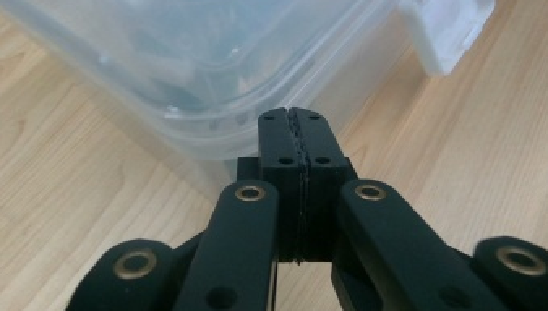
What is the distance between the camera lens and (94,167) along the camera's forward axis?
0.780 feet

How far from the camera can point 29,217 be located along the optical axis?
22.3 centimetres

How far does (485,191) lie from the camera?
21.4 centimetres

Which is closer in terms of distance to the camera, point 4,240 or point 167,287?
point 167,287

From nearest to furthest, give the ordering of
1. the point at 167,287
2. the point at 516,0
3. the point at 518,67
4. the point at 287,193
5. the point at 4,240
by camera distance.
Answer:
1. the point at 167,287
2. the point at 287,193
3. the point at 4,240
4. the point at 518,67
5. the point at 516,0

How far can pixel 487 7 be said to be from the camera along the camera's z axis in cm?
21.0

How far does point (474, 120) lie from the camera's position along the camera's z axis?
23.7 cm

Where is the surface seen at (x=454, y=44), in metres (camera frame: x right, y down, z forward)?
(0.103, -0.063, 0.200)

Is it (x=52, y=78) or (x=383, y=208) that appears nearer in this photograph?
(x=383, y=208)

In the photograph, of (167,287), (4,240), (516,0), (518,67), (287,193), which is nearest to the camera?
(167,287)

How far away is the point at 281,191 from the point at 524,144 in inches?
8.27

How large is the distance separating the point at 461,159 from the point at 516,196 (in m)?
0.04

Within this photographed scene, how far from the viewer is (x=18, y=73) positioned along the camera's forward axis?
0.28 metres

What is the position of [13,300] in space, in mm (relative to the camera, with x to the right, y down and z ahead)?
(-152, 85, 200)

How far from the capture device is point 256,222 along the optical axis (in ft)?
0.23

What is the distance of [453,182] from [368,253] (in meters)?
0.18

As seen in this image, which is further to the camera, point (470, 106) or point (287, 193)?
point (470, 106)

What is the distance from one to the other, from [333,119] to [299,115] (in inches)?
4.23

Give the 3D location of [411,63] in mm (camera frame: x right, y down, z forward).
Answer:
(102, -69, 263)

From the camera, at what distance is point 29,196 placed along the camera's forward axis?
0.757 feet

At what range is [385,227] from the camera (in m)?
0.07

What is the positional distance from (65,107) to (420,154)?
260mm

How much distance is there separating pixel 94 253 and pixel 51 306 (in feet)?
0.12
